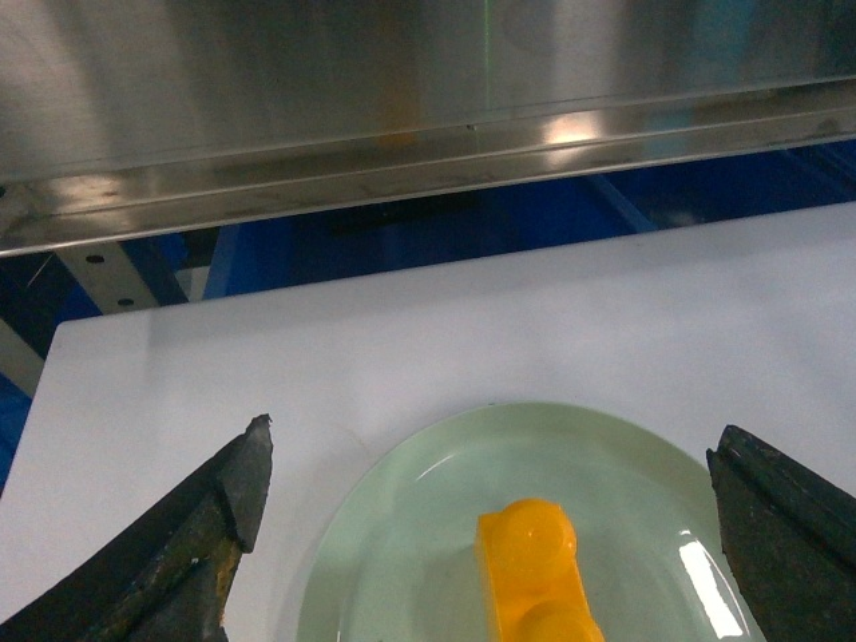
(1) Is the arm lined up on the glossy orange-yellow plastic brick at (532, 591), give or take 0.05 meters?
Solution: No.
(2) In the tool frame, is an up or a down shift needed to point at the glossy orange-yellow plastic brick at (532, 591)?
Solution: Down.
